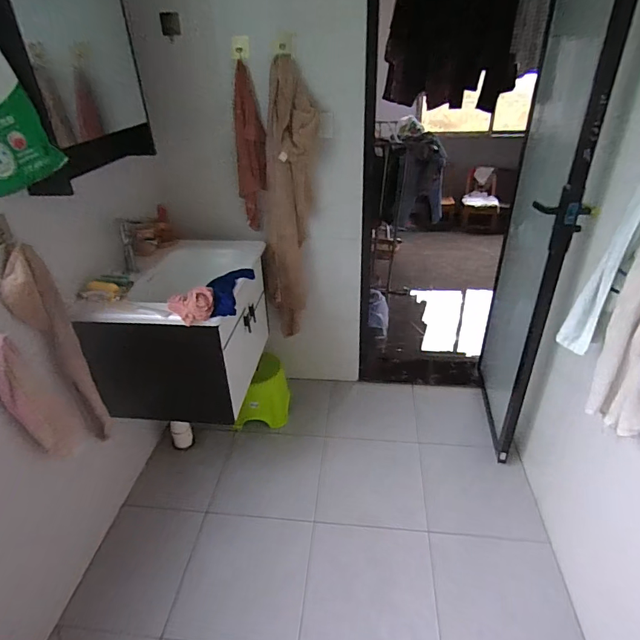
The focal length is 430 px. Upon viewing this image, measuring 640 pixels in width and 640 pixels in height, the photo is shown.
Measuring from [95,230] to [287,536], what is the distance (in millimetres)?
1291

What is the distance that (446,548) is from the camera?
1.385 m

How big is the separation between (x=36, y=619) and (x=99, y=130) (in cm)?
164.7

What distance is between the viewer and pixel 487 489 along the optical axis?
1.658m

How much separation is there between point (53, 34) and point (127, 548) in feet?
5.692

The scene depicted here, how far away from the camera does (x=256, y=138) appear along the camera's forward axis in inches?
60.48

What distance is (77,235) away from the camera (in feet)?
4.953

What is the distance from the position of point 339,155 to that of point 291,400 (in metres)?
1.095

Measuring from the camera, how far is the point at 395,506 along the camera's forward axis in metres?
1.529

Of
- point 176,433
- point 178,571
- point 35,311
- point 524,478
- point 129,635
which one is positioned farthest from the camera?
point 176,433

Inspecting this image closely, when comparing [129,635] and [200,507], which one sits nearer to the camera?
[129,635]

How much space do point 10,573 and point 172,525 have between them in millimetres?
507

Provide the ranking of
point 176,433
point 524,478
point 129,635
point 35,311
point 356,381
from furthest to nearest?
1. point 356,381
2. point 176,433
3. point 524,478
4. point 129,635
5. point 35,311

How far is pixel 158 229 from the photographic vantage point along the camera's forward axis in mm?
1755

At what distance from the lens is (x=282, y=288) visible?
71.41 inches

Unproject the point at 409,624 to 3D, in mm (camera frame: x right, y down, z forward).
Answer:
(259, 884, 1244)

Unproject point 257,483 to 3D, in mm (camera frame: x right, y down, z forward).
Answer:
(-239, 631, 1653)

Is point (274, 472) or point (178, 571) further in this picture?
point (274, 472)

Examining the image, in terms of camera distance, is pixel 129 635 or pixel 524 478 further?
pixel 524 478

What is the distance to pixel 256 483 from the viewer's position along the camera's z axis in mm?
1655

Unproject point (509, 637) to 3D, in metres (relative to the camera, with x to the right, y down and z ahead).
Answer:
(0.530, 0.887, 1.197)

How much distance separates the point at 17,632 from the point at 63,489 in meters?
0.358

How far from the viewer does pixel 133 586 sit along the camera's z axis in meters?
1.373
